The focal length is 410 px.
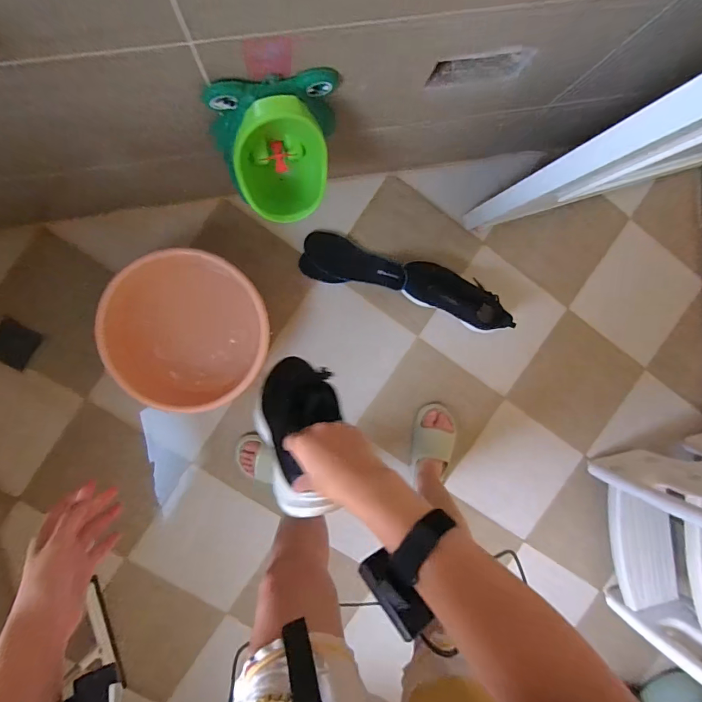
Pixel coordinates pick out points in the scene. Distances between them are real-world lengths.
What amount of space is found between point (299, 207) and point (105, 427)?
2.311ft

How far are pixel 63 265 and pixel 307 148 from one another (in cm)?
80.9

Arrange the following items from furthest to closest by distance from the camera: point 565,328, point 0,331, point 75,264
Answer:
point 565,328 > point 75,264 > point 0,331

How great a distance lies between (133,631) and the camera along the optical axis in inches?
42.41

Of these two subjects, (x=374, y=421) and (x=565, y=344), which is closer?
(x=374, y=421)

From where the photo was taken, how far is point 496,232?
3.928 ft

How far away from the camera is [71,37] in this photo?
1.389ft

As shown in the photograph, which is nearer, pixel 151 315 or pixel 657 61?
pixel 657 61

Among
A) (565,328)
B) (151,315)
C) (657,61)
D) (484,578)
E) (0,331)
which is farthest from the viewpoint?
(565,328)

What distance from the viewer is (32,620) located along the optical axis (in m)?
0.350

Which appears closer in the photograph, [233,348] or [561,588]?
[233,348]

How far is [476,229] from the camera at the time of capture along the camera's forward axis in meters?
1.001

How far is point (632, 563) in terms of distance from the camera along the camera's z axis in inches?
41.89

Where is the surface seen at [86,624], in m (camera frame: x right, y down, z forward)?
(-0.622, 0.644, 0.967)

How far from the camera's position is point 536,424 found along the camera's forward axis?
1097 mm

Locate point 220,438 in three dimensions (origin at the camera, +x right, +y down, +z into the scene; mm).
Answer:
(-332, 221, 1042)

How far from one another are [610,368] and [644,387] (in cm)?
10.8

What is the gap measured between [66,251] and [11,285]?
0.521 feet

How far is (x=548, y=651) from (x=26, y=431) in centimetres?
126.5

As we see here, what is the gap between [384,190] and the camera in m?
1.006

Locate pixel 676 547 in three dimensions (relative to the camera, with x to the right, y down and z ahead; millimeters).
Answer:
(835, 505, 1053)

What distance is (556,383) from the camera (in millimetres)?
1272

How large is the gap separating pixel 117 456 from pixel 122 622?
444 mm
